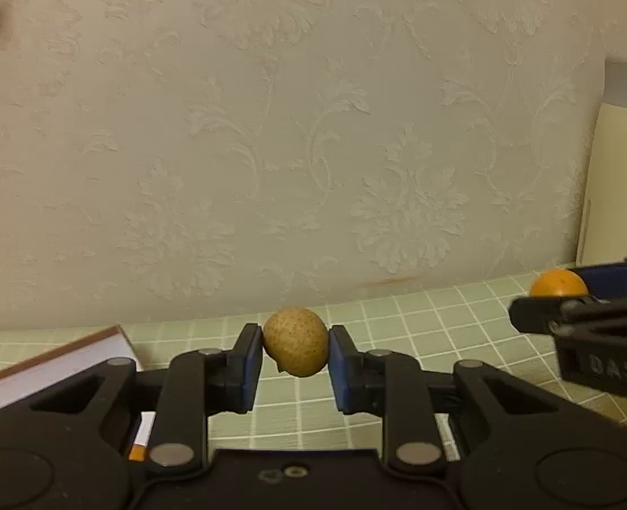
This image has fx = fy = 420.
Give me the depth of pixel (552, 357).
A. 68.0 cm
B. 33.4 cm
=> B
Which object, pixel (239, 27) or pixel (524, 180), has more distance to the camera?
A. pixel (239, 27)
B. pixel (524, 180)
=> B
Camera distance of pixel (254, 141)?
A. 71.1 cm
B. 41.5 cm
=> B
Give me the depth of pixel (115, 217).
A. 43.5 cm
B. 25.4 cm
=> A
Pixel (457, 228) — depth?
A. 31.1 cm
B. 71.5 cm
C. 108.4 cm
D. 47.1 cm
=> D
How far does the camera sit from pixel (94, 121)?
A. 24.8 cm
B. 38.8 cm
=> B
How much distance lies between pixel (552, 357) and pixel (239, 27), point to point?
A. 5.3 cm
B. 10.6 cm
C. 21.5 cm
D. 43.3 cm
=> D
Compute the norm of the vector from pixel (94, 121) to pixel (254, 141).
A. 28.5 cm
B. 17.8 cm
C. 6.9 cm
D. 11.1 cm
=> B
